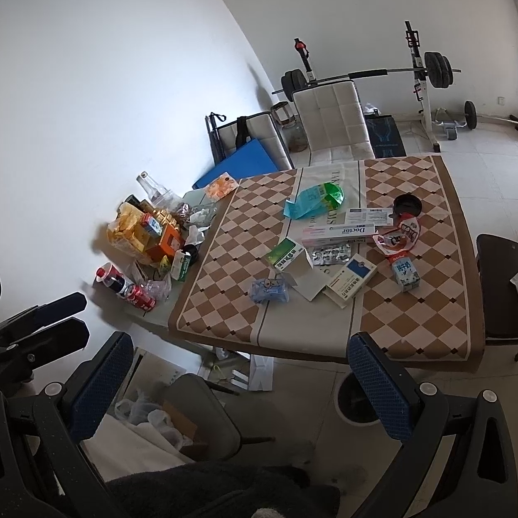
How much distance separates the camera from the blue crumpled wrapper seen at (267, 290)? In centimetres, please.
64.6 centimetres
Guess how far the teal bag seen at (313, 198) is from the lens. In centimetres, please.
76.6 centimetres
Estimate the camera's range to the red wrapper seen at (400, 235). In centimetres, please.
57.0 centimetres
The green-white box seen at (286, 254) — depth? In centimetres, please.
63.1 centimetres
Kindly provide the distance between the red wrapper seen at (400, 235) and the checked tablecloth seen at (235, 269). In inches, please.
19.4 inches
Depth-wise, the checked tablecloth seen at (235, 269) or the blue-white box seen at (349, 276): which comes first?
the blue-white box
